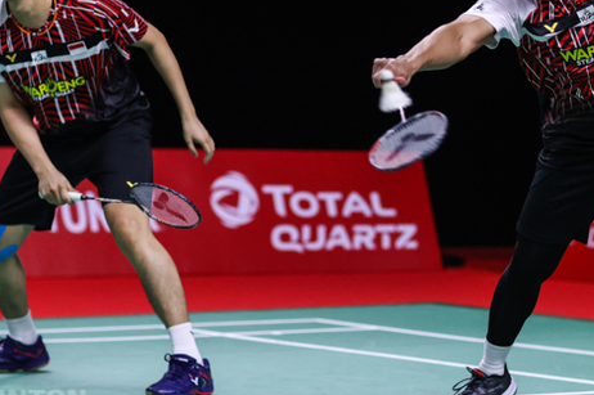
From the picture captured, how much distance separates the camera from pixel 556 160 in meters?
7.08

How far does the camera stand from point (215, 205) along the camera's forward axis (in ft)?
55.7

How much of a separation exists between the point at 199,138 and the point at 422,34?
16409 millimetres

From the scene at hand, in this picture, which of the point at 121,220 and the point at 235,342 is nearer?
the point at 121,220

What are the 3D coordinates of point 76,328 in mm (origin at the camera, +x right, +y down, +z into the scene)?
(-1139, 677, 11993)

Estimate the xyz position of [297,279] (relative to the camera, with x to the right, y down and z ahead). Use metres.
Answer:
(0.00, 0.60, 16.79)

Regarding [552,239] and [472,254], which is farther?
[472,254]

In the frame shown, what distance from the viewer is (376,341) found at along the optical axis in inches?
446

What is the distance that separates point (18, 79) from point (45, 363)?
4.72 ft

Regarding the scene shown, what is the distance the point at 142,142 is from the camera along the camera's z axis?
340 inches

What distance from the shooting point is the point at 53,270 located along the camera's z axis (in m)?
16.1

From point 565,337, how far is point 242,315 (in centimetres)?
231

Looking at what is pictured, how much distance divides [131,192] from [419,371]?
1.95 meters

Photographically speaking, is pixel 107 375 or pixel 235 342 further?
pixel 235 342

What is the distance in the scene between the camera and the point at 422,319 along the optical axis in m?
13.1

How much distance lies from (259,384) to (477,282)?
27.7 ft

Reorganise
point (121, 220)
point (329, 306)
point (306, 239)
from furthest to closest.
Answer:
point (306, 239)
point (329, 306)
point (121, 220)

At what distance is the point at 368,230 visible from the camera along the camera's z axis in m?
17.8

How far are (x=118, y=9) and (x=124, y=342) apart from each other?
117 inches

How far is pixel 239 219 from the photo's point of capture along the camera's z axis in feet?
56.1

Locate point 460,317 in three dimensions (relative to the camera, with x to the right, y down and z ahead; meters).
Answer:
(0.95, 0.69, 13.36)

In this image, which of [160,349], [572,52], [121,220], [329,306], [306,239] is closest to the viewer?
[572,52]

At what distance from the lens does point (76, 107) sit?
8.51m
